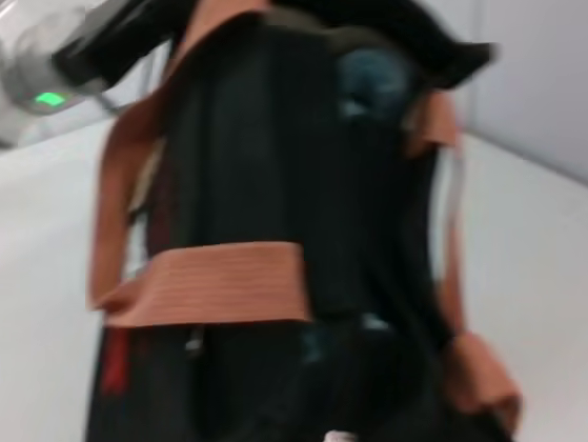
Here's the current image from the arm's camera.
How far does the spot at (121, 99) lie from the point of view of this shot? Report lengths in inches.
36.7 in or so.

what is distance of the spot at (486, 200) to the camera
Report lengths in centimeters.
It's about 63.3 cm away.

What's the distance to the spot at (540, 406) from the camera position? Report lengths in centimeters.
Approximately 42.9 cm.

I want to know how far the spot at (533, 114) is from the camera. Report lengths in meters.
Somewhere near 0.675 m.

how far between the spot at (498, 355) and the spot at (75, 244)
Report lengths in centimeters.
43.1 cm or so.

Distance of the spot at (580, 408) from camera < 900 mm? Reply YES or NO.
YES

